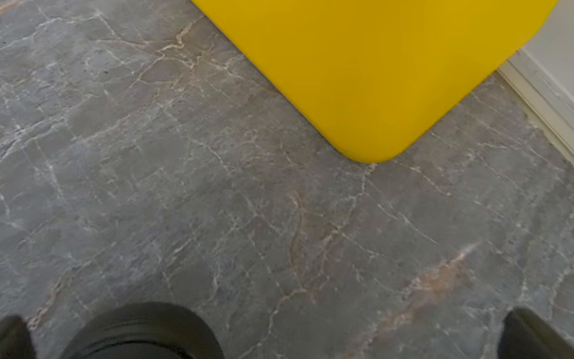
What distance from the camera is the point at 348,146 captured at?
0.207m

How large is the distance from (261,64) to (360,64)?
6.8cm

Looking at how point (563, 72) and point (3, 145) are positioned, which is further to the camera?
point (563, 72)

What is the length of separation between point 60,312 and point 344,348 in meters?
0.107

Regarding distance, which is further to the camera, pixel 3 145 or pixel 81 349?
pixel 3 145

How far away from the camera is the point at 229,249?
198 mm

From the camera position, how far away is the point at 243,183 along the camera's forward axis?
0.693 ft

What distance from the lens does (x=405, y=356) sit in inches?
7.31

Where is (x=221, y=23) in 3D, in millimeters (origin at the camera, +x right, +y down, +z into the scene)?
(-34, -76, 228)

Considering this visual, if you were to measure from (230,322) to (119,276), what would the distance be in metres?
0.047

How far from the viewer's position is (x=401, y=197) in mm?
214

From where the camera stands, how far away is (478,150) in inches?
9.01

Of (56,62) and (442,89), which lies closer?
(442,89)

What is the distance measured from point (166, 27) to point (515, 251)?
0.654 ft

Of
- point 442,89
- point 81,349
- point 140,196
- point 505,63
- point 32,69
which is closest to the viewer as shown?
point 81,349

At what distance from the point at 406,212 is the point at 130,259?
0.117 m

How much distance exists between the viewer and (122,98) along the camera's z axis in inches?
9.00

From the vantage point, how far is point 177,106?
228mm

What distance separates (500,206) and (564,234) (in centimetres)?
2.6

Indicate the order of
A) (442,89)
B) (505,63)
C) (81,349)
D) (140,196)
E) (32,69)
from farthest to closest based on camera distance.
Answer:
1. (505,63)
2. (32,69)
3. (140,196)
4. (442,89)
5. (81,349)

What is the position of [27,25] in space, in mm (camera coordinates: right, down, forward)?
(-150, -83, 248)

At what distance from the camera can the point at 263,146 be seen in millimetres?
221

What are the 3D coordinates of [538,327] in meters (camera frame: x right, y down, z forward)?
(0.045, 0.024, 0.094)
